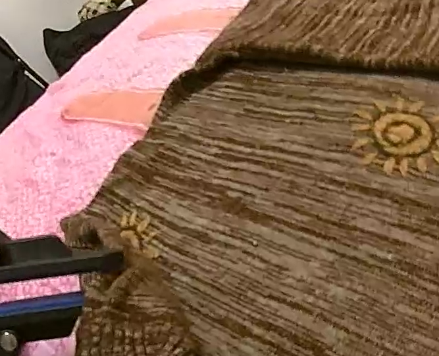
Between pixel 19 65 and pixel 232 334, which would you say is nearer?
pixel 232 334

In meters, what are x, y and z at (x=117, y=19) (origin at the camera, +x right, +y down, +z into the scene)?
(-0.403, -0.699, 1.600)

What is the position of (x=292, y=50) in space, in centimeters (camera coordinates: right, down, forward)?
(4.4, -7.7, 22.9)

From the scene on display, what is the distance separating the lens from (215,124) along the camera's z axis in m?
0.229

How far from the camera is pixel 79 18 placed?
1731 millimetres

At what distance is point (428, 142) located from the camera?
159 mm

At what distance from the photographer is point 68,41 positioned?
1.603 meters

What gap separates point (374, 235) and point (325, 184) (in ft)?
0.112

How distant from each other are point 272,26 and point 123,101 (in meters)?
0.127

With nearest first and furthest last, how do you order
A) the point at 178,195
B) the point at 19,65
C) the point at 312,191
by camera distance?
the point at 312,191 → the point at 178,195 → the point at 19,65

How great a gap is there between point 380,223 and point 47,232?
0.201 metres

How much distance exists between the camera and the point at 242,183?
0.630ft

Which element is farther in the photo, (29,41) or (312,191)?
(29,41)

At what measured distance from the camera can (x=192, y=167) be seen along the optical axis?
0.706 feet

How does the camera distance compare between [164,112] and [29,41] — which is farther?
[29,41]

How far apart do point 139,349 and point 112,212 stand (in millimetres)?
130

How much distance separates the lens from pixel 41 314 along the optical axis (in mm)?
109

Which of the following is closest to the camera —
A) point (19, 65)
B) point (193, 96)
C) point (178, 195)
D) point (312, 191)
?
point (312, 191)

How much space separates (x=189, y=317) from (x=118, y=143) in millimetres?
148

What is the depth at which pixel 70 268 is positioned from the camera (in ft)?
0.360

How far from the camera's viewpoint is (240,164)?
7.90 inches

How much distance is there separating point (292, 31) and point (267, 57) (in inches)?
1.00

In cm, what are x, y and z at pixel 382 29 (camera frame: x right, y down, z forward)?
(9.7, -9.3, 21.5)
